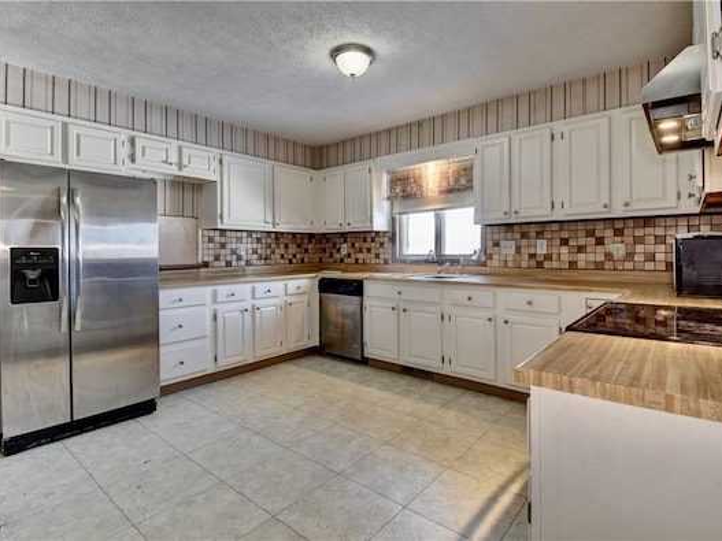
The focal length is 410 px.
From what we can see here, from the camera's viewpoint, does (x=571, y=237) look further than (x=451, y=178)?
No

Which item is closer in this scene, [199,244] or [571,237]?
[571,237]

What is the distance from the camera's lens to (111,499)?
6.22ft

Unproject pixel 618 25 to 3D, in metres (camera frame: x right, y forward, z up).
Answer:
(1.50, 2.35, 1.43)

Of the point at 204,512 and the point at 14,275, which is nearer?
the point at 204,512

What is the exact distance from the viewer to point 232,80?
10.1 ft

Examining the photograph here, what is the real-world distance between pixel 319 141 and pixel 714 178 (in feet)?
12.4

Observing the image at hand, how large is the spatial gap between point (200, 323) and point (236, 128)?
203 cm

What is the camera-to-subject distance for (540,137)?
3185 millimetres

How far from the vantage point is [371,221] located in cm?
437

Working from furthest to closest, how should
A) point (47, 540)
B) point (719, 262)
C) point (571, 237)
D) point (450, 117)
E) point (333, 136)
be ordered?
point (333, 136) → point (450, 117) → point (571, 237) → point (719, 262) → point (47, 540)

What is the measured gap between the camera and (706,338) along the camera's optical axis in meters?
1.08

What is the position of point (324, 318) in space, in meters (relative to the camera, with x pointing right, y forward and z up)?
(-0.39, 4.31, -0.50)

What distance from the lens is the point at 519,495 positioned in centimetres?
184

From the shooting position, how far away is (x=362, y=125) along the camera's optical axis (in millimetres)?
4188

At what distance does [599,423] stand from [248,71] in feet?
9.95

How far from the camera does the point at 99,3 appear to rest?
216 cm

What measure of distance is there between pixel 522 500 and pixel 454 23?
8.19ft

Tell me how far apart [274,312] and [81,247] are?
68.3 inches

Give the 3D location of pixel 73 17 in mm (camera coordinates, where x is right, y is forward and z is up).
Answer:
(-1577, 2282, 1392)

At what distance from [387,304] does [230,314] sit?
4.56 feet

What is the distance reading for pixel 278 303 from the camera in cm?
400

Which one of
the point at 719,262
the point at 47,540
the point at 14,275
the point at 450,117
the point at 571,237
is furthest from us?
the point at 450,117
